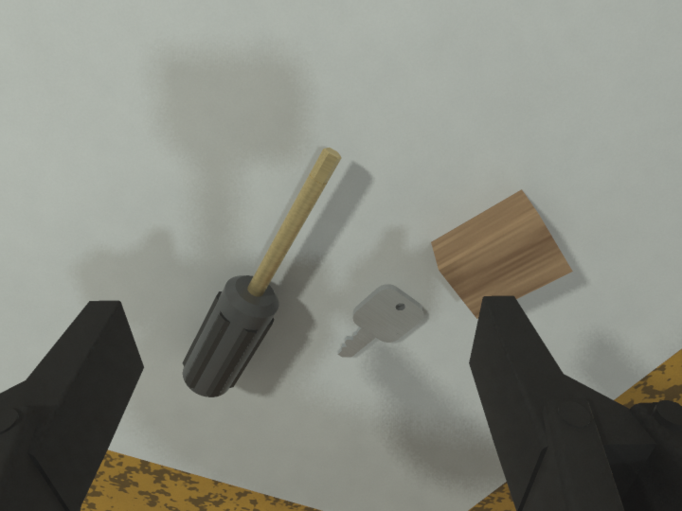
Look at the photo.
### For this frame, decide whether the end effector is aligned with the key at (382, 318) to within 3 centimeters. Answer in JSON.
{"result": false}

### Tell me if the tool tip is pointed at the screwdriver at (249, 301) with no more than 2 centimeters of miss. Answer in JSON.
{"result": false}

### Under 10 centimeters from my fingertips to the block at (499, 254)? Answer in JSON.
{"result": true}

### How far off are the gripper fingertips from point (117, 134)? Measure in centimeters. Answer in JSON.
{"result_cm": 10.1}

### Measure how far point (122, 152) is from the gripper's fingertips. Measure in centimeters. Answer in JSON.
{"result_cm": 10.0}

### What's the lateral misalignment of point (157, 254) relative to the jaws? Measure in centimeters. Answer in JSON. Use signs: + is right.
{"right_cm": -6.3}

